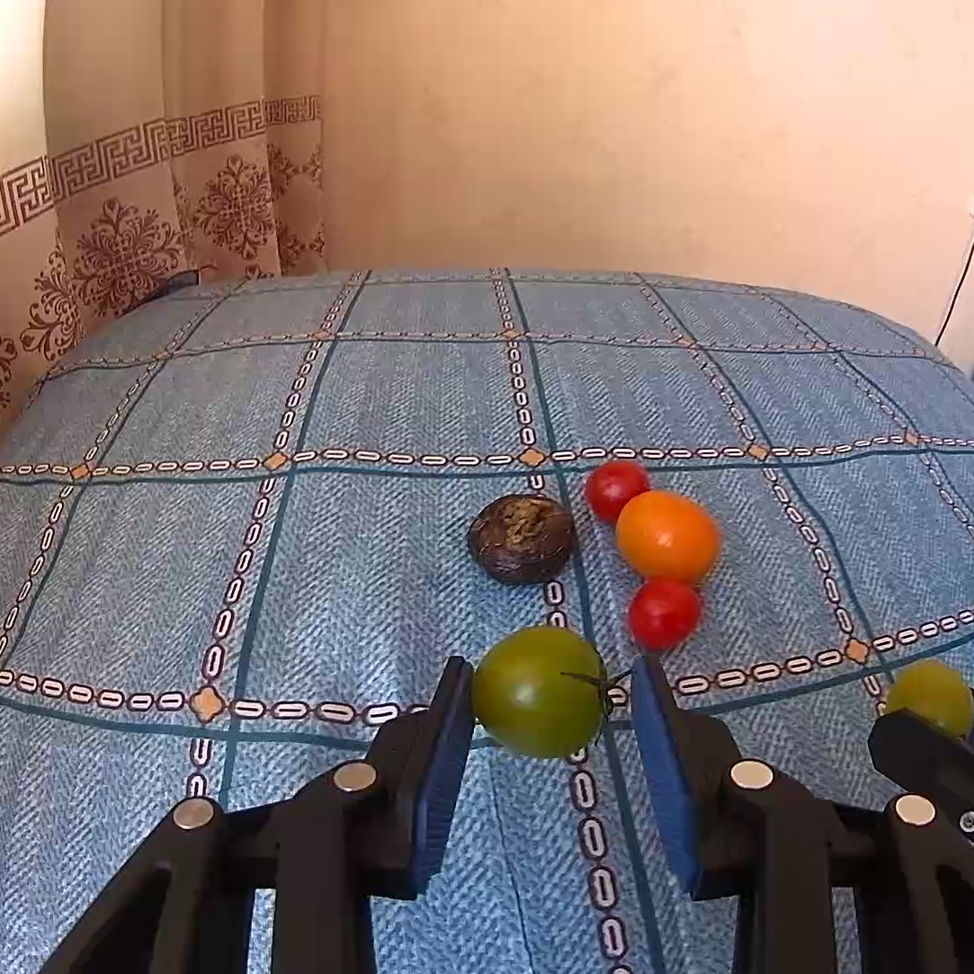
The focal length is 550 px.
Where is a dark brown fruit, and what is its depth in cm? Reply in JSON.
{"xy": [521, 539], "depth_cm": 20.5}
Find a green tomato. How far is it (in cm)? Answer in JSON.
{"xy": [539, 690], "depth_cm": 10.7}
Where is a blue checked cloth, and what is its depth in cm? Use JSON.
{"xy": [379, 404], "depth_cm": 28.1}
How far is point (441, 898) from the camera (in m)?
0.131
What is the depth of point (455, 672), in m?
0.113
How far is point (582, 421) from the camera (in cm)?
28.9
